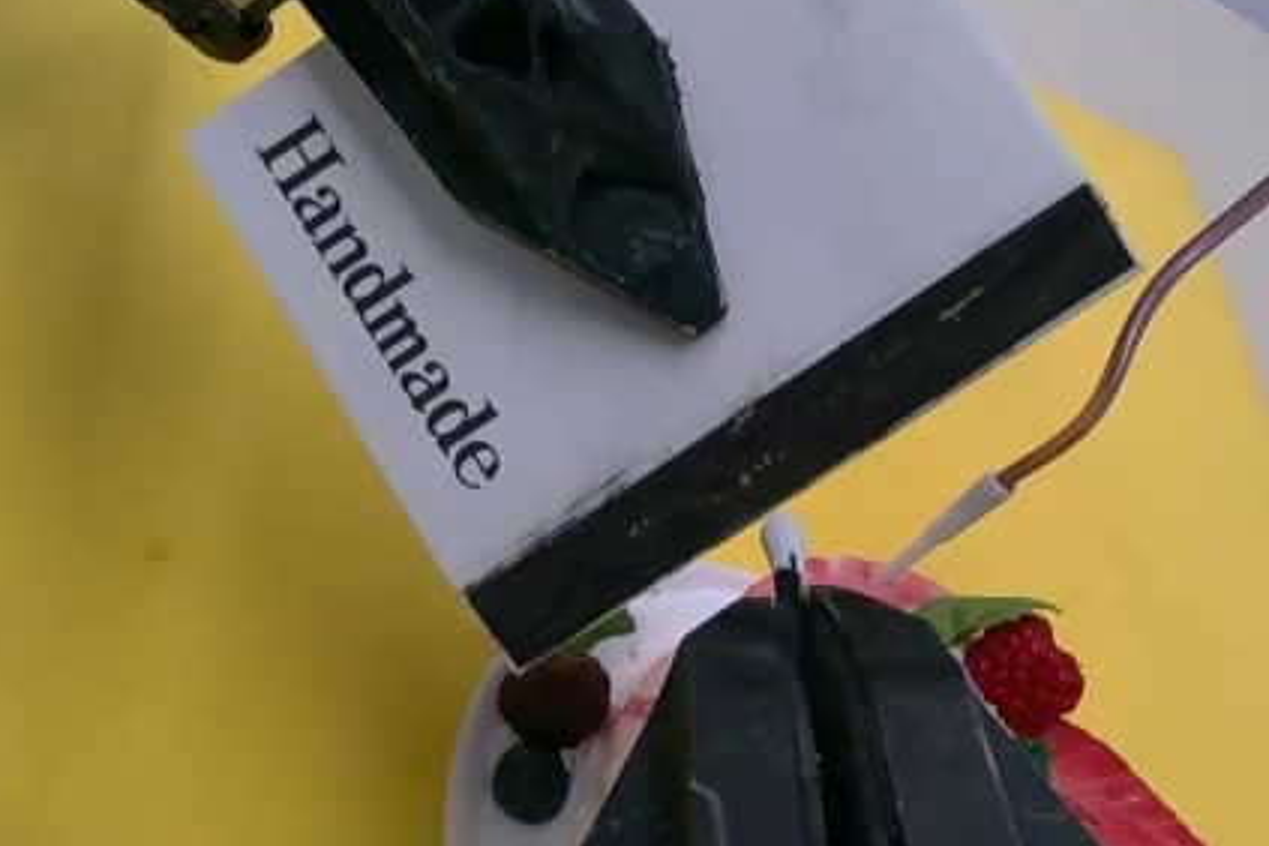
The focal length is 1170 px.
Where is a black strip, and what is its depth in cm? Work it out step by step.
Position in the image: (1066, 256)
Edge pixels: (493, 631), (1110, 226)
Span in pixels = sqrt((1110 - 493)^2 + (631 - 226)^2) = 738 px
Actual span ≈ 8.2 cm
Distance = focal length * actual span / span in pixels = 1170 * 8.2 / 738 = 13.0 cm
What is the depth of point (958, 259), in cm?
12.5
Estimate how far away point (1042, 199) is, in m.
0.124
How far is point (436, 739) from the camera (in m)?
0.221
